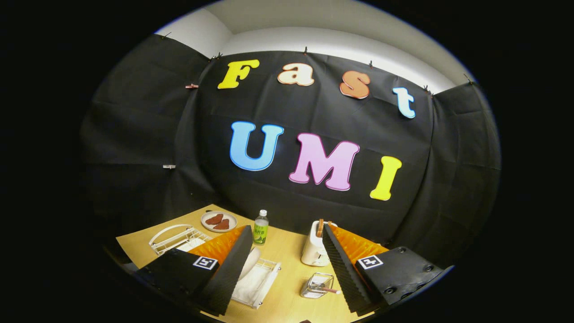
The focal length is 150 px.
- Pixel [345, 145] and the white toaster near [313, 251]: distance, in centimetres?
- 65.6 cm.
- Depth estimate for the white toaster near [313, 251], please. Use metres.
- 0.464 m.
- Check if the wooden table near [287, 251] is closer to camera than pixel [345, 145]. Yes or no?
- Yes.
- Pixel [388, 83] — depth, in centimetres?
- 73.4 cm.
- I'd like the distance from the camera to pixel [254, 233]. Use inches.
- 22.6 in.
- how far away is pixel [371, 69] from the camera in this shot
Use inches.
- 29.1 in.
